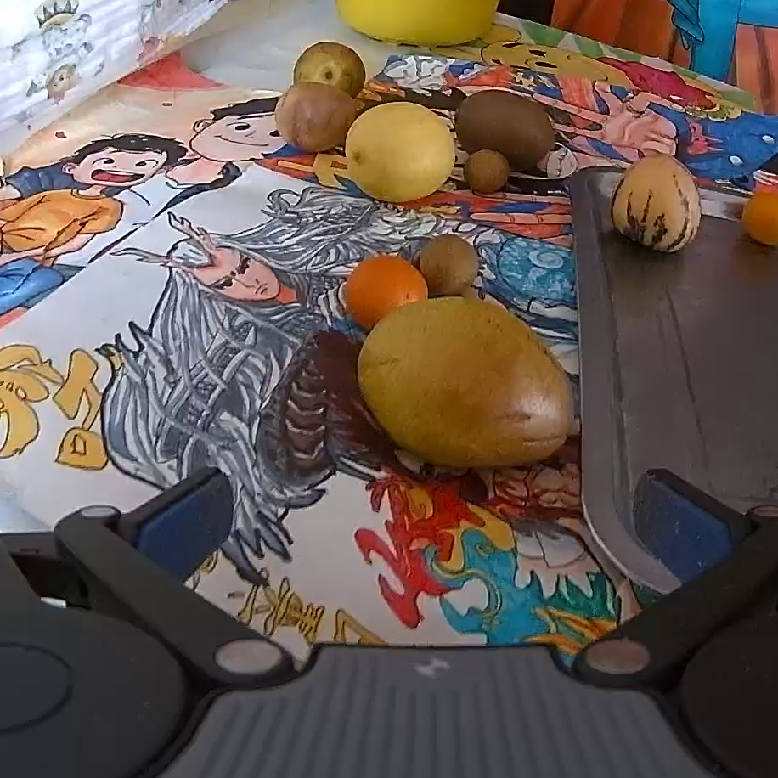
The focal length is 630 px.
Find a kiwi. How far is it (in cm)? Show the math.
Location: (510, 124)
Endpoints: (458, 111), (554, 145)
Apparent size = √((554 − 458)² + (145 − 111)²) = 102 px
Actual size ≈ 6.4 cm
Depth = focal length × actual size ÷ apparent size = 630 × 6.4 ÷ 102 = 39.5 cm
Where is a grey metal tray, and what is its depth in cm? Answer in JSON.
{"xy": [736, 366], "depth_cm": 26.4}
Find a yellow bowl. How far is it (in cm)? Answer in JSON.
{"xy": [392, 2], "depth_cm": 54.7}
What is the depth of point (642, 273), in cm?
31.4
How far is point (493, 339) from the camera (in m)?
0.187
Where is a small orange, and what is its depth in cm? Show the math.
Location: (387, 281)
Endpoints: (345, 306), (415, 268)
Apparent size = √((415 − 345)² + (306 − 268)²) = 80 px
Actual size ≈ 3.2 cm
Depth = focal length × actual size ÷ apparent size = 630 × 3.2 ÷ 80 = 25.2 cm
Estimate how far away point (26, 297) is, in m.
0.233
